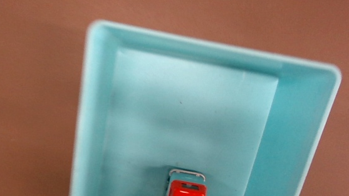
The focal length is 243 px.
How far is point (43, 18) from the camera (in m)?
0.314
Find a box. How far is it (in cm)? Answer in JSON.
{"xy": [98, 132], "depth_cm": 31.3}
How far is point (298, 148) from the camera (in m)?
0.254
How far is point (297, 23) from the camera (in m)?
0.309
